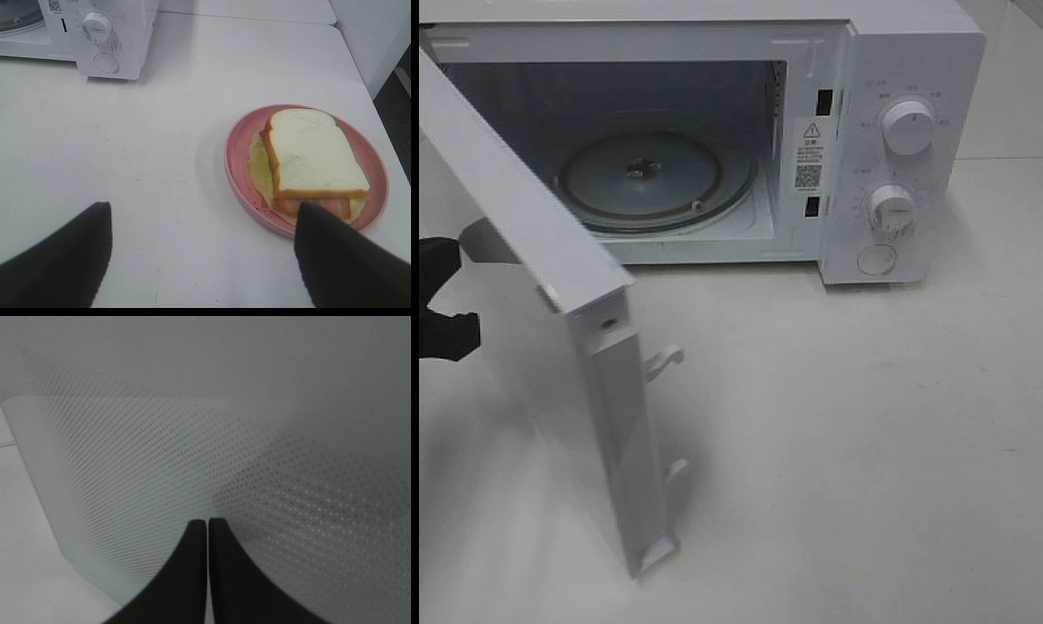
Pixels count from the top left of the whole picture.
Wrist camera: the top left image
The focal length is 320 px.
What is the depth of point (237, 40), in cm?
64.1
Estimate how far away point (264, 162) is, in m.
0.415
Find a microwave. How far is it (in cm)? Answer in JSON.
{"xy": [102, 32], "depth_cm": 43.3}
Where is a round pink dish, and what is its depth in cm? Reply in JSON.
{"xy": [234, 164], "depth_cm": 42.7}
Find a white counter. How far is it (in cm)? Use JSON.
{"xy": [160, 135], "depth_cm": 46.8}
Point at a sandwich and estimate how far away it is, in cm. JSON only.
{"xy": [314, 160], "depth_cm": 39.1}
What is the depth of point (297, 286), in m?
0.347
